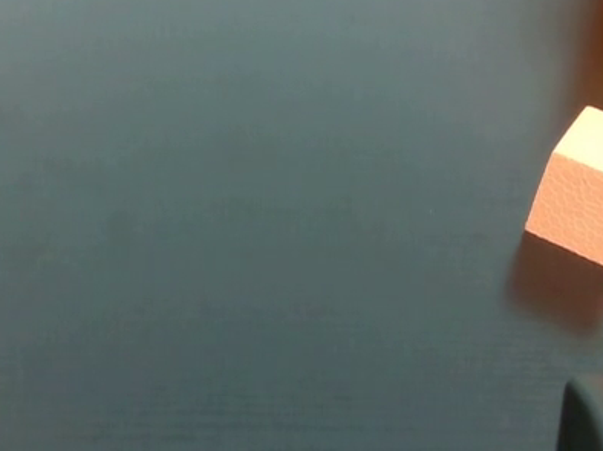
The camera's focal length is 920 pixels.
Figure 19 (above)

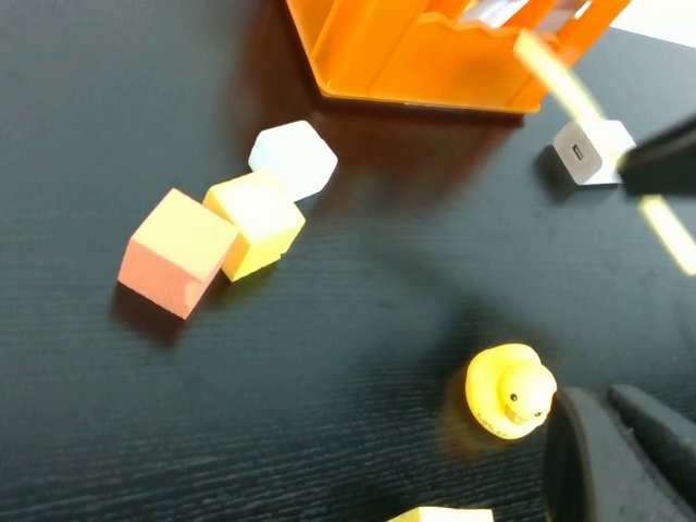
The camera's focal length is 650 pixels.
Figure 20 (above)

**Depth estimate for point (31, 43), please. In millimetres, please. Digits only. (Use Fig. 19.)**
412

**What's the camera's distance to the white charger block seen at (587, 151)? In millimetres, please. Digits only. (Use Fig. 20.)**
513

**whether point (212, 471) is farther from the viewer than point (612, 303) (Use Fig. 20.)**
no

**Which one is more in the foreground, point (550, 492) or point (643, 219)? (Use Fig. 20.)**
point (550, 492)

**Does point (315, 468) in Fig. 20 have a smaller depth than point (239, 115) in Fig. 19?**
yes

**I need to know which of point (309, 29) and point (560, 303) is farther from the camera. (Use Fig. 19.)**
point (309, 29)

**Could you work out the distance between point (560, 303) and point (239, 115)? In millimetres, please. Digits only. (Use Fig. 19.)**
151

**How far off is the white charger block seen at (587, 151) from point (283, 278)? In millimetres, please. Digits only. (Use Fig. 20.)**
289

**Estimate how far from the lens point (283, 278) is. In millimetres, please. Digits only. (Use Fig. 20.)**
356

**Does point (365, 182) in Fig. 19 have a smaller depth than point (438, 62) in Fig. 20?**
yes

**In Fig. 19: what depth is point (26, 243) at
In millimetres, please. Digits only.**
314

